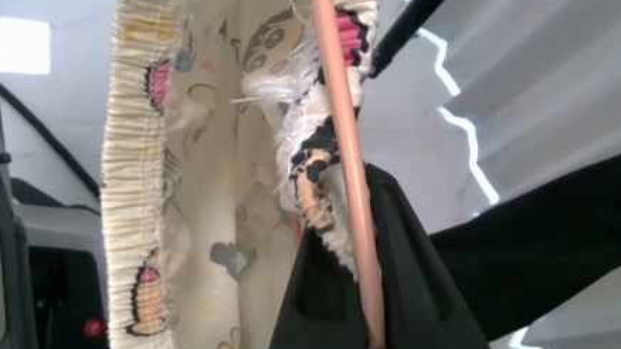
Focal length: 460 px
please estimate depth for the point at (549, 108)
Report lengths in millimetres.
Close to 1296 millimetres.
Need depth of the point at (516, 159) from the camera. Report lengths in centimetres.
The point at (516, 159) sits about 143.3 centimetres away.
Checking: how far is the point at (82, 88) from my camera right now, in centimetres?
That's 117.2 centimetres.
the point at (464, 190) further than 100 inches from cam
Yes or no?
no
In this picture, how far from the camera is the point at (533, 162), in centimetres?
Approximately 136.6 centimetres.
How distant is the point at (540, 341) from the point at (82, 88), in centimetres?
Estimated: 149.6 centimetres.
